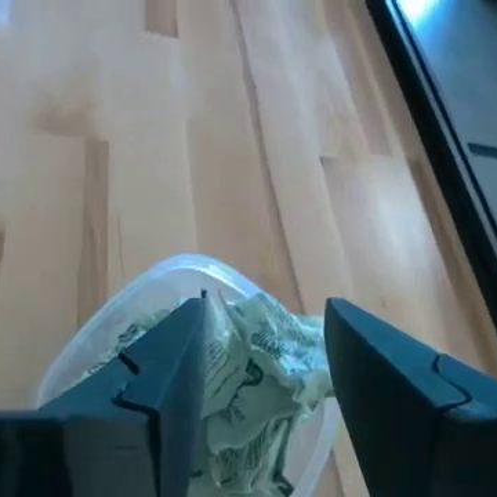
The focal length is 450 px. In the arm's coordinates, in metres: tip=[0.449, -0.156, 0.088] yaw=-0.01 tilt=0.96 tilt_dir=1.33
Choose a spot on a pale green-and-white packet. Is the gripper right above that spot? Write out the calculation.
Pale green-and-white packet: at (268, 377)
Where the gripper would land: (238, 359)
Offset right in the picture ≈ 0.008 m
Offset up in the picture ≈ -0.006 m
Picture right, in the arm's axes = (cos(yaw), sin(yaw)) = (cos(-0.01), sin(-0.01)) = (1.000, -0.010)
Picture up, in the arm's axes = (-sin(yaw), cos(yaw)) = (0.010, 1.000)
Move = offset right · picture right + offset up · picture up = 0.008 · (1.000, -0.010) + (-0.006) · (0.010, 1.000) = (0.008, -0.006) m
Goal = tip + move = (0.449, -0.156) + (0.008, -0.006) = (0.457, -0.162) m
Length of the move = √(0.008² + (-0.006)²) = 0.010 m
Lined up (within 0.02 m)? 0.010 < 0.02, so yes
